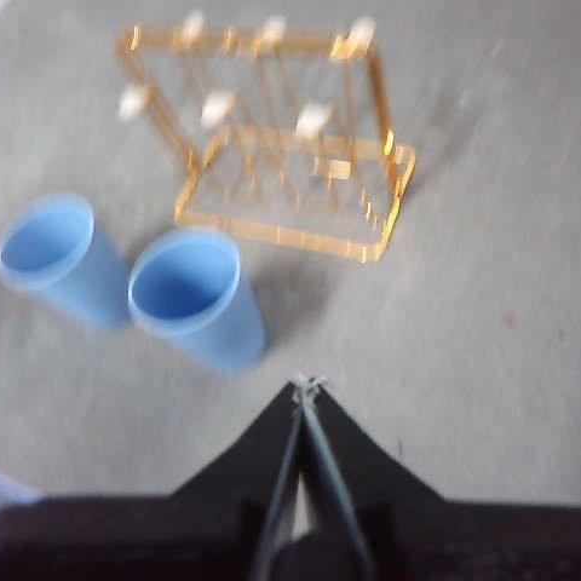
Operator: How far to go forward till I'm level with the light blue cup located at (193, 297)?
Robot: Approx. 314 mm.
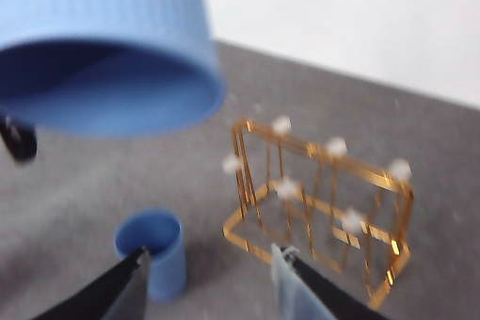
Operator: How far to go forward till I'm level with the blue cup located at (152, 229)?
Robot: Approx. 378 mm.
